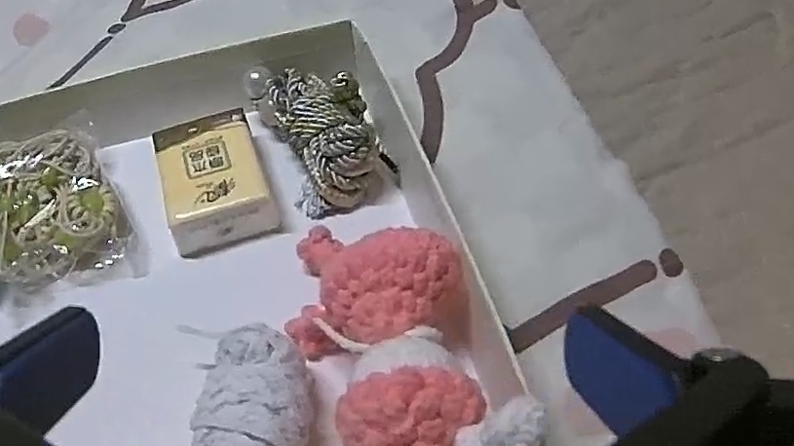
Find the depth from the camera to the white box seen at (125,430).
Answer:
about 29.9 centimetres
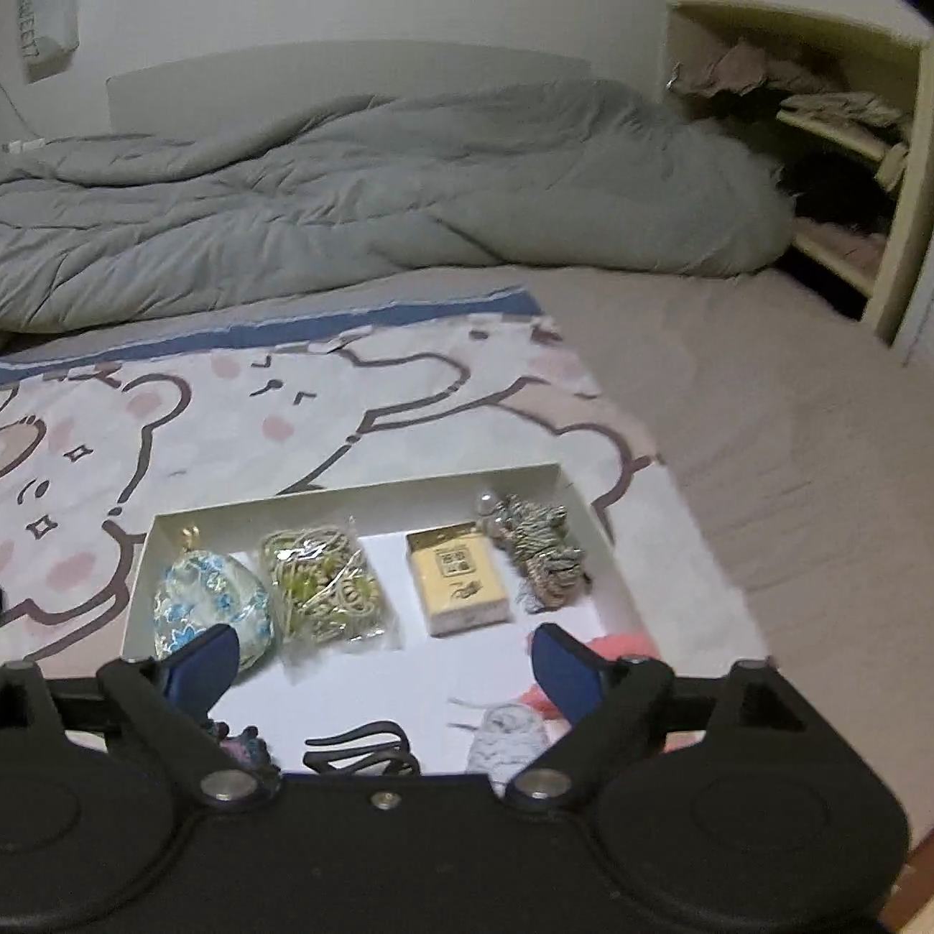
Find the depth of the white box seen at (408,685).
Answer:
about 32.3 centimetres
